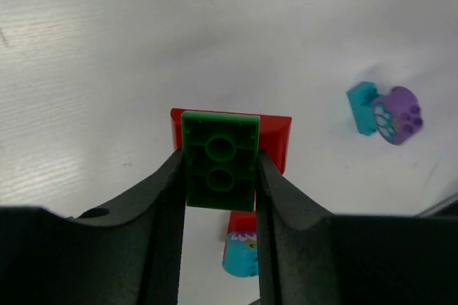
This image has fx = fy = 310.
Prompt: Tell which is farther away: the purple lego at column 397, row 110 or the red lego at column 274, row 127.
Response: purple lego

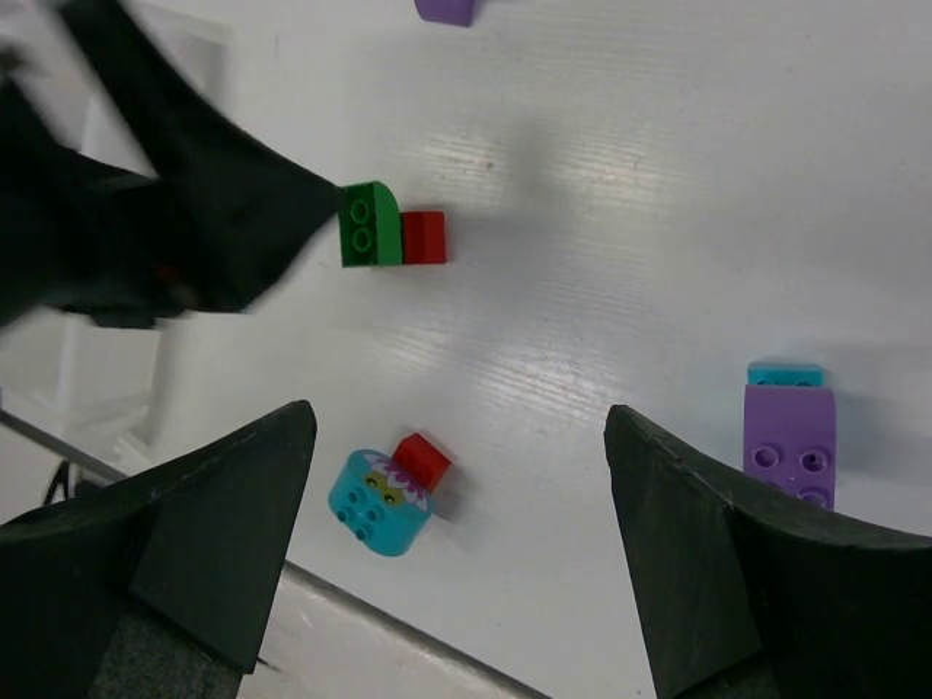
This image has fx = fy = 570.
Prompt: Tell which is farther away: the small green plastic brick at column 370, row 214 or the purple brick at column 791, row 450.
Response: small green plastic brick

